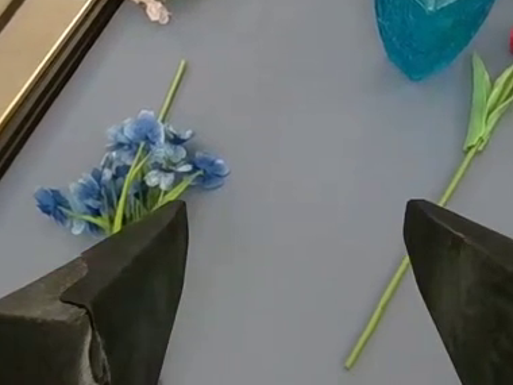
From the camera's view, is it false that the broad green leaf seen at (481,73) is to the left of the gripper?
yes

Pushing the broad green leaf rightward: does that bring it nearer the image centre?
no

